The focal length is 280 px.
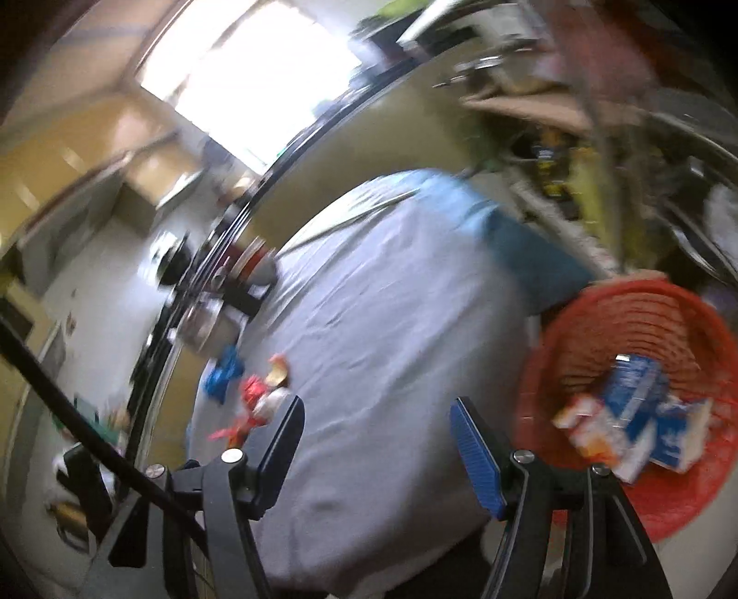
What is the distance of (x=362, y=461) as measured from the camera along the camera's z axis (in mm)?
246

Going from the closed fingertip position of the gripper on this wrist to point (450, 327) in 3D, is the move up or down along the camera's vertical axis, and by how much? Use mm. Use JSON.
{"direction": "up", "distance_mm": 34}

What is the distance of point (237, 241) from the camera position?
1339 mm

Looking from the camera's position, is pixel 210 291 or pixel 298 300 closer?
pixel 298 300

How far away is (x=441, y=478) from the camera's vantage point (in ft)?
0.647

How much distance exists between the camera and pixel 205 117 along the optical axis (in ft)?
4.824

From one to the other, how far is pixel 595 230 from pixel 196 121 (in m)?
2.521

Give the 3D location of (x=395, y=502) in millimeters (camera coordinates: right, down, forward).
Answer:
(18, 146, 201)

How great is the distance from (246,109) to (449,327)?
2305mm

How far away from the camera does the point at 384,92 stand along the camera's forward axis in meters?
1.103

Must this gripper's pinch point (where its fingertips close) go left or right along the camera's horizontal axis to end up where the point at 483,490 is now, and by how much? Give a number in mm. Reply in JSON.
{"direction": "right", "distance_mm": 33}

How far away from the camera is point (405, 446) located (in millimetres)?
225

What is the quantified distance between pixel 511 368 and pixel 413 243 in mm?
219

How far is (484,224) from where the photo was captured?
28.8 cm

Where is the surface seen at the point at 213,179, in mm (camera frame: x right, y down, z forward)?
(-1286, -1173, 1802)

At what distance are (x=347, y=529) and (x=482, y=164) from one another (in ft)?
5.757

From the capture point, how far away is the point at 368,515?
209 millimetres

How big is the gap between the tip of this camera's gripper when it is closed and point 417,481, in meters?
0.117

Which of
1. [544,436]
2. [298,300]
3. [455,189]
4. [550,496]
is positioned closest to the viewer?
[550,496]

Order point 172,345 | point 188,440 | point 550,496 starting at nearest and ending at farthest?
point 550,496 < point 188,440 < point 172,345

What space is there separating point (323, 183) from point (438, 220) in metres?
1.378

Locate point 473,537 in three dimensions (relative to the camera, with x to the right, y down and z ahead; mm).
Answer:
(103, 218, 217)

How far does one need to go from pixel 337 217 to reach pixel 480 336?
0.544 m

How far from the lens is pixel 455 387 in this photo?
0.222 m

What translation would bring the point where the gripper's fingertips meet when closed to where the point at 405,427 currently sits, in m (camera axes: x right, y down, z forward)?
(0.027, 0.053, 0.105)

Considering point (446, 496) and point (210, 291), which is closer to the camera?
point (446, 496)
